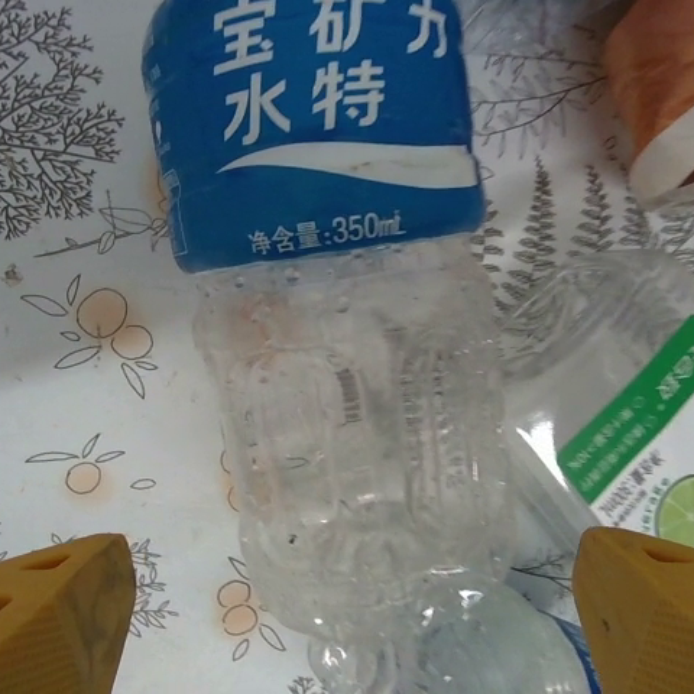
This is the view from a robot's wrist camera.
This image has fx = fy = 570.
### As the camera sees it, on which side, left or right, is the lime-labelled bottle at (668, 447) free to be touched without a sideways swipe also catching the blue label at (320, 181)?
Right.

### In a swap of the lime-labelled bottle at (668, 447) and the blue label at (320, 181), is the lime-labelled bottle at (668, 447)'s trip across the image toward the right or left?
Left.

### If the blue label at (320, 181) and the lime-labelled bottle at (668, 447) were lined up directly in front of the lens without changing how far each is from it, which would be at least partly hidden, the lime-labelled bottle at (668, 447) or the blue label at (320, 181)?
The lime-labelled bottle.

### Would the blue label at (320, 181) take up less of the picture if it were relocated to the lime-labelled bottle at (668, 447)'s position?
Yes.

